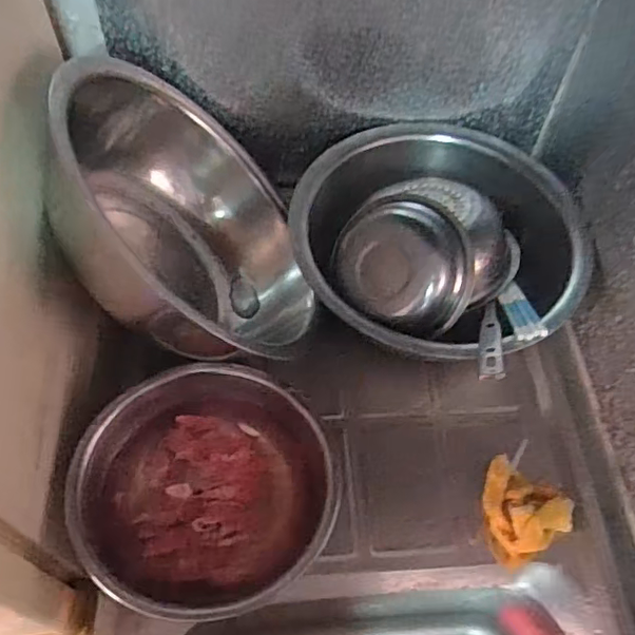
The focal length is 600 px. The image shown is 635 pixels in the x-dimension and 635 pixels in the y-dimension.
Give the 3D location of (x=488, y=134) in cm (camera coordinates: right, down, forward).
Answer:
(22.5, -23.6, 80.7)

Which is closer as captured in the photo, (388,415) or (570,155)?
(388,415)

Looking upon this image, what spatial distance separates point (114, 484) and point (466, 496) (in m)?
0.357

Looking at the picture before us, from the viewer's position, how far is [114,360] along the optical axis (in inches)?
27.45

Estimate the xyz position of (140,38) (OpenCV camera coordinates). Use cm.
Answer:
(-18.7, -29.3, 68.2)

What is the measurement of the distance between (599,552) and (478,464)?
0.489 feet

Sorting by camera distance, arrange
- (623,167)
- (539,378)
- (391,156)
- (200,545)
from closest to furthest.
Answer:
(200,545), (623,167), (539,378), (391,156)

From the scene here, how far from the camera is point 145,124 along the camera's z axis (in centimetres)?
61.2

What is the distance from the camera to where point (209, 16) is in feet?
2.197

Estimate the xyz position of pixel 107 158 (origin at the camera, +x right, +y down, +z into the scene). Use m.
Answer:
(-0.201, -0.149, 0.602)

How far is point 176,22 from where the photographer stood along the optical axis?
2.205 ft

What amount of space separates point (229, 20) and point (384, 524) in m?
0.554

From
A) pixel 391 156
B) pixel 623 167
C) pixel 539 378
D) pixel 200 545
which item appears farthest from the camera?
pixel 391 156

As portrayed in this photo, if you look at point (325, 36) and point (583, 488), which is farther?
point (325, 36)

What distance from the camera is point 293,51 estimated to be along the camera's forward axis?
70.4 centimetres

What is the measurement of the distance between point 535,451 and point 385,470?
168 mm

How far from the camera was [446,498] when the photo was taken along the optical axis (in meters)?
0.606

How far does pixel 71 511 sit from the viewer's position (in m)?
0.517

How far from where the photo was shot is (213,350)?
626mm

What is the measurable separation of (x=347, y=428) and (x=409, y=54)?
0.435 m

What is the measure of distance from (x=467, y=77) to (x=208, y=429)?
515 millimetres

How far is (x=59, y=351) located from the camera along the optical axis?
0.558 meters
